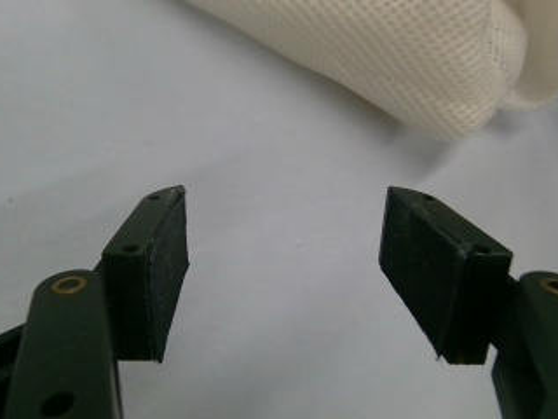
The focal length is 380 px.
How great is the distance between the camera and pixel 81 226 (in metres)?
0.139

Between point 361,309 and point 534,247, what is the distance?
0.481 feet

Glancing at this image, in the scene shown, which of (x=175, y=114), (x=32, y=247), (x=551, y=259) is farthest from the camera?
(x=551, y=259)

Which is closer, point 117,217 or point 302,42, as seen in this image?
point 117,217

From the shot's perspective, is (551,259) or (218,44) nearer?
(218,44)

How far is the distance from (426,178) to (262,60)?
0.119 meters

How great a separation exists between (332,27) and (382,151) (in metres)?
0.076

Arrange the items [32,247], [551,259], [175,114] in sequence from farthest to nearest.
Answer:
[551,259] → [175,114] → [32,247]

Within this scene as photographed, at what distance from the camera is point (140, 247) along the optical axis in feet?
0.238

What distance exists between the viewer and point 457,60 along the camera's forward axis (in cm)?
18.1

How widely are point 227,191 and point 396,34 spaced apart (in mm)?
105

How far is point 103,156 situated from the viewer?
0.152 meters

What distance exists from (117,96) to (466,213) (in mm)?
206

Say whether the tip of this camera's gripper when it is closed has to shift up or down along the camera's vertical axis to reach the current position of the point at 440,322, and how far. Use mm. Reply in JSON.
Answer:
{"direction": "down", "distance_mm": 21}

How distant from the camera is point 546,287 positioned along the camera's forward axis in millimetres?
73

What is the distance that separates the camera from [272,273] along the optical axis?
0.168m

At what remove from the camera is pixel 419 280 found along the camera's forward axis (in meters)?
0.089

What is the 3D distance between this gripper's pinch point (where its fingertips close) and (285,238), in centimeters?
6.5

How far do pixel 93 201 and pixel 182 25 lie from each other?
107 mm

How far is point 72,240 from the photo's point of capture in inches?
5.36

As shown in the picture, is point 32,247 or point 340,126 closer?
point 32,247

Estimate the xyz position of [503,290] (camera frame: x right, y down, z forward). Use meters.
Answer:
(0.043, 0.016, 0.076)

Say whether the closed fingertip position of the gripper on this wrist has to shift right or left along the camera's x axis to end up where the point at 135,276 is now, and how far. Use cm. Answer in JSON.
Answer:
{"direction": "left", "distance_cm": 2.8}

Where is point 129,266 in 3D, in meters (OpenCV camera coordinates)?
(-0.029, 0.011, 0.070)

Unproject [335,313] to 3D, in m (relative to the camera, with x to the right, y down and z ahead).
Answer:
(0.025, 0.047, 0.175)

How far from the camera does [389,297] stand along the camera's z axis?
19.2 cm

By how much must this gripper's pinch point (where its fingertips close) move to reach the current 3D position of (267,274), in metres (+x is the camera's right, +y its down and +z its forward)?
(-0.006, 0.027, 0.054)
